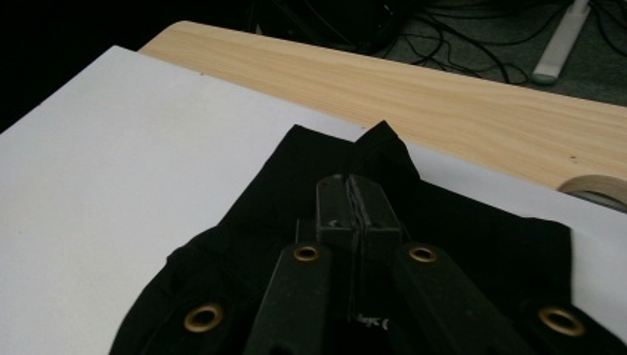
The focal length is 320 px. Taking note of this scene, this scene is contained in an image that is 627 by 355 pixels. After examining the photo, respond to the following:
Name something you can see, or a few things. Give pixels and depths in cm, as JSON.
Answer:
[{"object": "sheet", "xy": [111, 170], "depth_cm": 28.8}]

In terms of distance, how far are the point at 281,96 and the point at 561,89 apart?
1.074 meters

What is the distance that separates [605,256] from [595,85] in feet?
3.758

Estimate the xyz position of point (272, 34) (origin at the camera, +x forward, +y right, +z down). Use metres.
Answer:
(1.318, -0.165, -0.587)

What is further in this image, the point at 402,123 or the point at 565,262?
the point at 402,123

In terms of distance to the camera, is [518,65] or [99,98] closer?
[99,98]

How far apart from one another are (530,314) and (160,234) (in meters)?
0.229

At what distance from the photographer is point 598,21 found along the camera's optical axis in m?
1.111

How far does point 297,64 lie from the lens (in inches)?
13.39

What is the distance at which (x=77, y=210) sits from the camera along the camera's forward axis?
270 millimetres

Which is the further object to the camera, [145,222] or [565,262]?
[145,222]

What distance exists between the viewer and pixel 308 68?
0.331 meters

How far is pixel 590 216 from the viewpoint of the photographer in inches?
6.31

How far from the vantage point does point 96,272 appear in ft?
0.739

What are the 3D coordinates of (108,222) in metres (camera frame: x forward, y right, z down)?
(0.251, -0.161, 0.036)

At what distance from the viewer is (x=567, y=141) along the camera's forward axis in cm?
21.0

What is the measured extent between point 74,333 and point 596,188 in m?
0.333

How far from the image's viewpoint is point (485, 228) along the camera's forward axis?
16.7 cm
